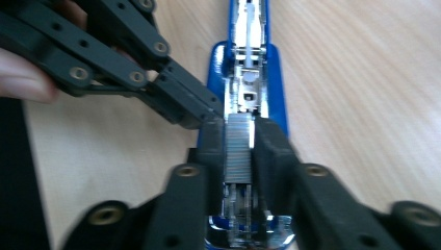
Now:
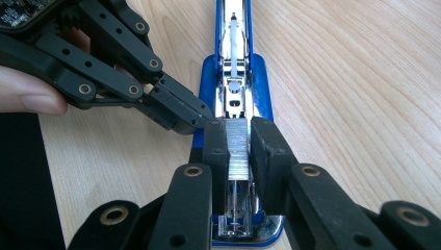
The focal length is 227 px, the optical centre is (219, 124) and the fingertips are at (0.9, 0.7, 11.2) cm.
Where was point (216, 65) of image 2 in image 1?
[229, 52]
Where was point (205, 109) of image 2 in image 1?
[216, 103]
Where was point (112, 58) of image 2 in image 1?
[112, 39]
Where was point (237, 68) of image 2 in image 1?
[252, 57]
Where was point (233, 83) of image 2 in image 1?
[248, 74]
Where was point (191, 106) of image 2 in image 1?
[201, 99]
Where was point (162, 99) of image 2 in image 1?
[169, 89]
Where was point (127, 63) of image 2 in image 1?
[129, 44]
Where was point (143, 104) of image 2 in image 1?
[146, 94]
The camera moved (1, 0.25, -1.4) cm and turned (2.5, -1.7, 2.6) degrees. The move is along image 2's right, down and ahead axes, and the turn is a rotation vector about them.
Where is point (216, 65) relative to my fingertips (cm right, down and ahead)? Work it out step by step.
Same point in image 1: (229, 52)
Lens distortion: small
Corrected for the turn = (229, 52) rotated by (-2.5, 1.7, -2.6) degrees = (233, 62)
Parallax in x = 233 - 216 = 17 px
Pixels from centre = 233 - 219 = 14 px
Depth = (focal length · move right - pixels from centre · move ahead) / parallax = (227 · 1 - 14 · (-1.4)) / 17 = (227 - (-19.6)) / 17 = 246.6 / 17 = 14.5 cm
Right of the camera = (x - centre x) · depth / focal length = (216 - 219) · 14.5 / 227 = -0.2 cm
Down from the camera = (y - centre y) · depth / focal length = (65 - 124) · 14.5 / 227 = -3.8 cm
From the fingertips = (right, down, depth) - fingertips = (-0.2, -3.8, 14.5) - (0.9, 0.7, 11.2) = (-1.1, -4.5, 3.3) cm
Is that point where the fingertips would close? no
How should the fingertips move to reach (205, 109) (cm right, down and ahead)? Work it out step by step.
Same point in image 1: (216, 103)
Lens distortion: small
Corrected for the turn = (216, 103) rotated by (-2.5, 1.7, -2.6) degrees = (222, 113)
Parallax in x = 222 - 205 = 17 px
Pixels from centre = 222 - 219 = 3 px
Depth = (focal length · move right - pixels from centre · move ahead) / parallax = (227 · 1 - 3 · (-1.4)) / 17 = (227 - (-4.2)) / 17 = 231.2 / 17 = 13.6 cm
Right of the camera = (x - centre x) · depth / focal length = (205 - 219) · 13.6 / 227 = -0.8 cm
Down from the camera = (y - centre y) · depth / focal length = (109 - 124) · 13.6 / 227 = -0.9 cm
From the fingertips = (right, down, depth) - fingertips = (-0.8, -0.9, 13.6) - (0.9, 0.7, 11.2) = (-1.7, -1.6, 2.4) cm
Is that point where the fingertips would close? no
